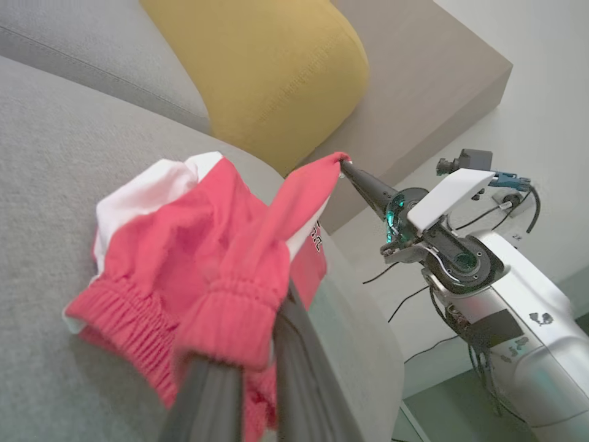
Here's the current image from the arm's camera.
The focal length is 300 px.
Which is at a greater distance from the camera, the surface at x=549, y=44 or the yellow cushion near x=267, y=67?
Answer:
The surface at x=549, y=44 sits farther back.
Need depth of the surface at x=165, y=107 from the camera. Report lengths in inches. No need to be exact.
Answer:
Depth: 21 in.
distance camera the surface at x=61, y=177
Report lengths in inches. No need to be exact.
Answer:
That's 7 in.
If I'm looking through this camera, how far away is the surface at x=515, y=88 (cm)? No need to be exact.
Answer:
About 96 cm from the camera.
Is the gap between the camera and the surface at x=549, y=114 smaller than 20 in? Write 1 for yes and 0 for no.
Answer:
0
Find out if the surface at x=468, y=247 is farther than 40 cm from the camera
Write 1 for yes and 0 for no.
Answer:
0
